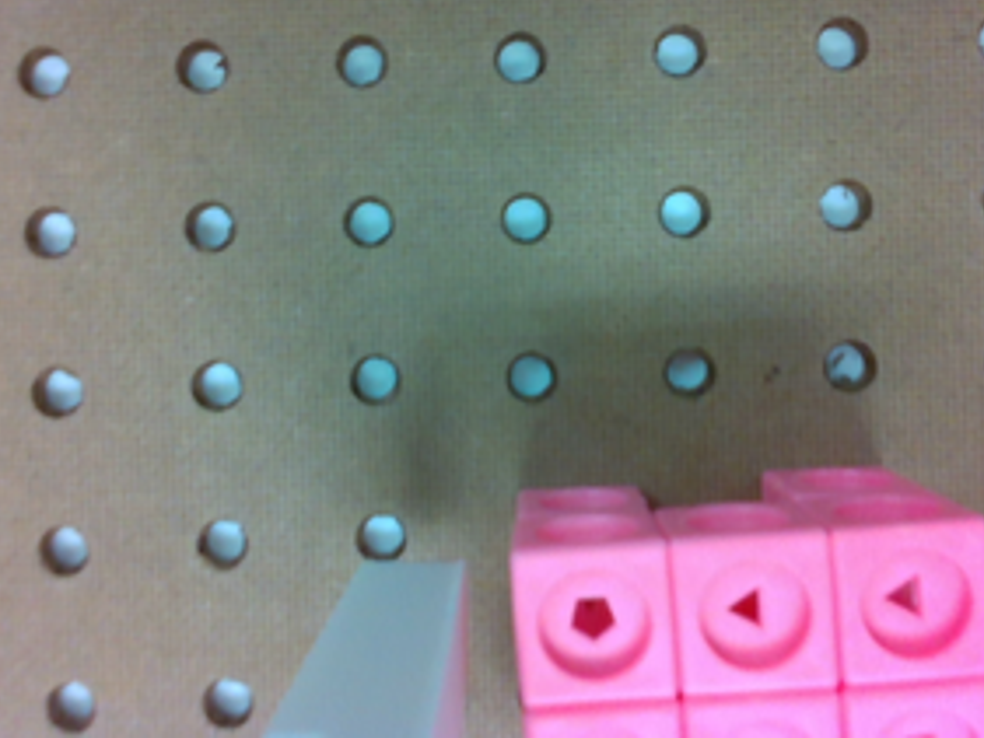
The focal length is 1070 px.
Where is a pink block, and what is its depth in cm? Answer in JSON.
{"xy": [751, 561], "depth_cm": 13.2}
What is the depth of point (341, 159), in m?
0.17
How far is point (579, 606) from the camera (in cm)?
13.6
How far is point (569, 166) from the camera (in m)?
0.17
